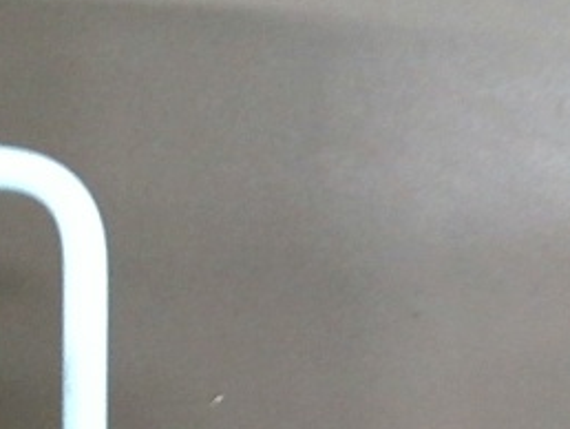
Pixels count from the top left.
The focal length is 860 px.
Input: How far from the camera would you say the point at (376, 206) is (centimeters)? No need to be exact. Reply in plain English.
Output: The point at (376, 206) has a depth from the camera of 31cm.
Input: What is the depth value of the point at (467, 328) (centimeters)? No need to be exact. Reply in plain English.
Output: The distance from the camera to the point at (467, 328) is 31cm.
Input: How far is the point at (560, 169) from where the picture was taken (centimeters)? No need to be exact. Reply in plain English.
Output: The camera sees the point at (560, 169) at a depth of 31cm.
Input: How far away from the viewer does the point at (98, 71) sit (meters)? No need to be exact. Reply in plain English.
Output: From the viewpoint of this photo, the point at (98, 71) is 0.31m away.
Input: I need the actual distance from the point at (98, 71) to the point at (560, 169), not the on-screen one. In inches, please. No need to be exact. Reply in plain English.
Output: distance from the point at (98, 71) to the point at (560, 169) is roughly 7in
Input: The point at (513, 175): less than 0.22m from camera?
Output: no
